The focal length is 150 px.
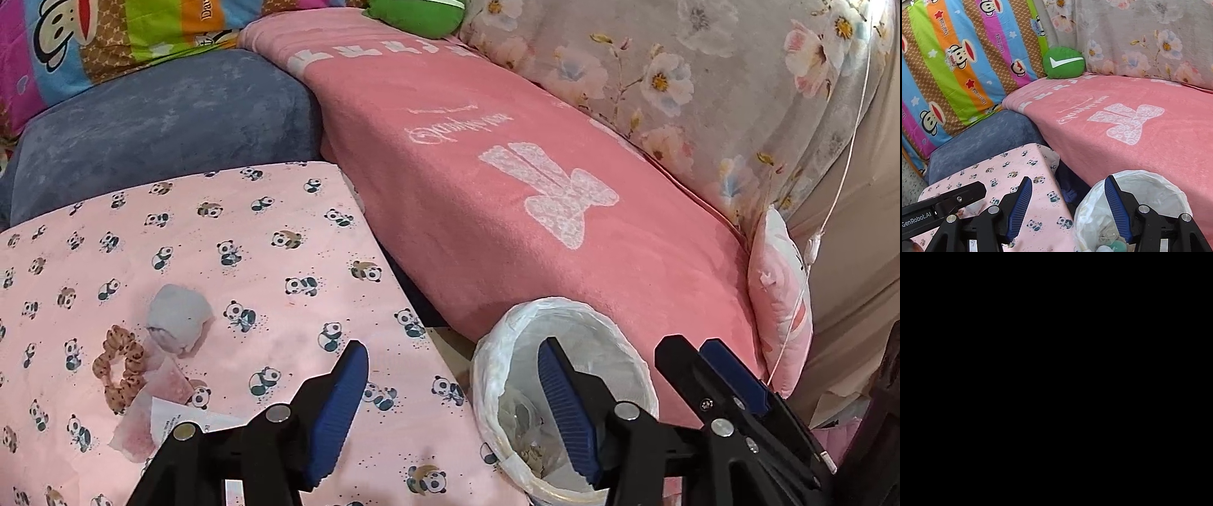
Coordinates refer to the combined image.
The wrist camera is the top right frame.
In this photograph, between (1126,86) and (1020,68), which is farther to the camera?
(1020,68)

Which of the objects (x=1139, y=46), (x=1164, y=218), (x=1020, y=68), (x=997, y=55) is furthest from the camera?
(x=1020, y=68)

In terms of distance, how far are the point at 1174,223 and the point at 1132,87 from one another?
0.81m

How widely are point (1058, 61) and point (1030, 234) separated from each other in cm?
120.7

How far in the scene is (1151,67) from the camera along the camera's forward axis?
30.56 inches

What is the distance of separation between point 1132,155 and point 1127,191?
0.319ft

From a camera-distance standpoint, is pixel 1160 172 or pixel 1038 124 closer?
pixel 1160 172

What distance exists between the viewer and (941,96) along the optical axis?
784mm

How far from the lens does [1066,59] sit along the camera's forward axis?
1.19 meters

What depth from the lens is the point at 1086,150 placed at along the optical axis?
494mm

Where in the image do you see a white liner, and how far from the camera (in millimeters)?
[1147,183], 310 millimeters

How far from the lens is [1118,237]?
0.34 metres

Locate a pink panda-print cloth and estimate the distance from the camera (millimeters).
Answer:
(1028,171), 459 millimeters

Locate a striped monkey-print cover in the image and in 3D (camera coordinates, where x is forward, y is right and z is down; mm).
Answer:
[951,57], at (746, -690, -465)

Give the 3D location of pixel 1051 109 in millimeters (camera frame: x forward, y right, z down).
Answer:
(702, -28, -73)

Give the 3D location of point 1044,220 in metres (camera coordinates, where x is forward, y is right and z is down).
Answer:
(0.297, -0.032, 0.210)

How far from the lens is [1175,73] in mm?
657

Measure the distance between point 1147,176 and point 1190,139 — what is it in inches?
7.81

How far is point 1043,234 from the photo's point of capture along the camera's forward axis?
0.871 ft

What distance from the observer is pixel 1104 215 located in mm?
351
